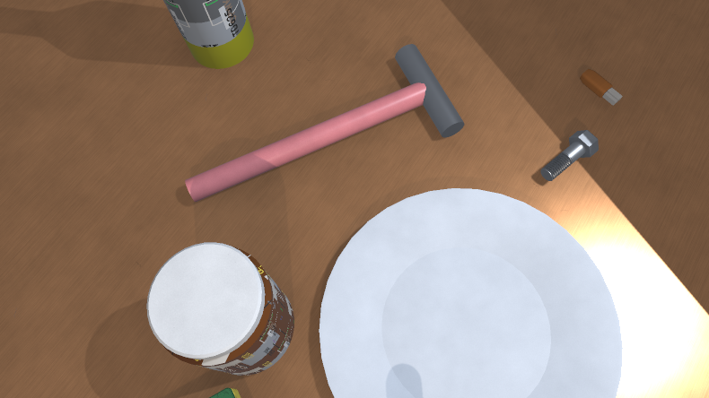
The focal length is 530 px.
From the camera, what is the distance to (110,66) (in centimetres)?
62.4

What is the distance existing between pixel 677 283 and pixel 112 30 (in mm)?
677

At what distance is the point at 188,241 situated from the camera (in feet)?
1.77

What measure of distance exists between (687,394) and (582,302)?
0.374ft

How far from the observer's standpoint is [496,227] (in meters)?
0.52

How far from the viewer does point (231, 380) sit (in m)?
0.49

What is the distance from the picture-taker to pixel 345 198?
550 millimetres

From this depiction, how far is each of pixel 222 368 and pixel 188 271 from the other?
84mm

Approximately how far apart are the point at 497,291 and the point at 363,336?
13.3 centimetres

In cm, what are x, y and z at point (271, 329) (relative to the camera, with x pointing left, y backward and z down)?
(6.3, -40.8, 9.9)

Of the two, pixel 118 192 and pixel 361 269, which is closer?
pixel 361 269

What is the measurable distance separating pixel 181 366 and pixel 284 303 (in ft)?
0.42

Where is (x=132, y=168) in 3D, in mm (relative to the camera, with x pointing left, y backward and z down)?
(239, -573, -33)

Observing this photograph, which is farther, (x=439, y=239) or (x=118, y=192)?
(x=118, y=192)

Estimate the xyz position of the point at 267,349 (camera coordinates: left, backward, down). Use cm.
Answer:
(6.9, -42.8, 12.0)

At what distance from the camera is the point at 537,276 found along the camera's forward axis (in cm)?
50.5

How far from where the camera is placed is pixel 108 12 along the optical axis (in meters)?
0.65

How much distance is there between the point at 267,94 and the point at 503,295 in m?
0.33

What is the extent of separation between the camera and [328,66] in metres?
0.61

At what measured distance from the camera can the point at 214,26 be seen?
1.810 feet
